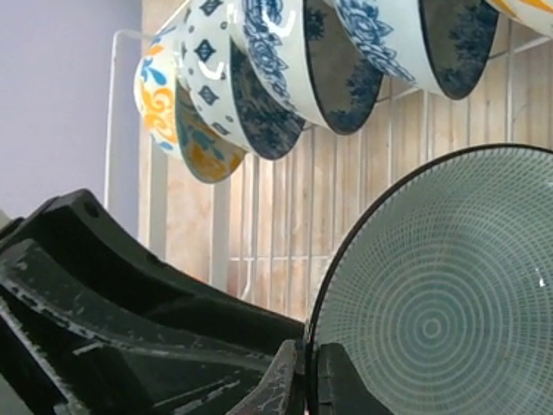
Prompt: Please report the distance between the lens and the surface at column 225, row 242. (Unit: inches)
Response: about 19.4 in

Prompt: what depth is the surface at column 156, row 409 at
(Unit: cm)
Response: about 20.9 cm

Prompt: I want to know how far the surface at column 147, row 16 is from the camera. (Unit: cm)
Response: about 88.6 cm

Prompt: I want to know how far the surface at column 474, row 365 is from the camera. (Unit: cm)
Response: about 16.6 cm

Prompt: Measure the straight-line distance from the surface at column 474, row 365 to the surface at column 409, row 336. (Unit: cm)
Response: about 2.4 cm

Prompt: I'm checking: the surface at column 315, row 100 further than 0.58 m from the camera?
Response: no

